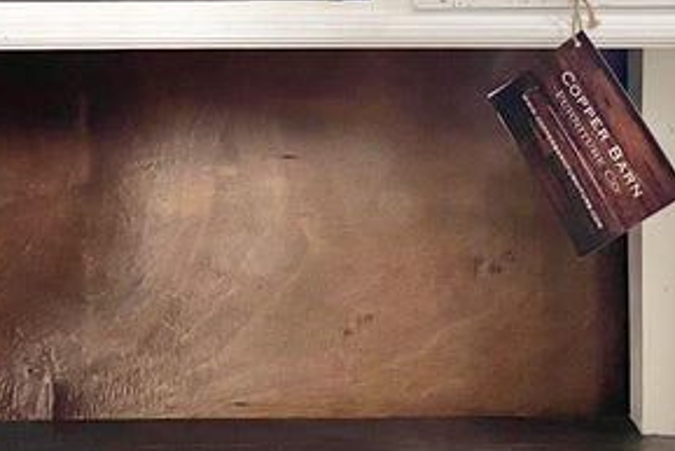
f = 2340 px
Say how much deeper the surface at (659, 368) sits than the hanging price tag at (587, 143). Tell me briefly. 1.2 ft, approximately.
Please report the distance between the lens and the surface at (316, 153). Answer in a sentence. I'd say 7.9 ft.
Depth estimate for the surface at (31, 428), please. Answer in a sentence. The camera is 7.9 ft from the surface at (31, 428).
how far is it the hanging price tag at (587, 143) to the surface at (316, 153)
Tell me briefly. Close to 1.4 ft.
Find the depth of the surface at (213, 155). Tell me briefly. 7.9 ft or so.
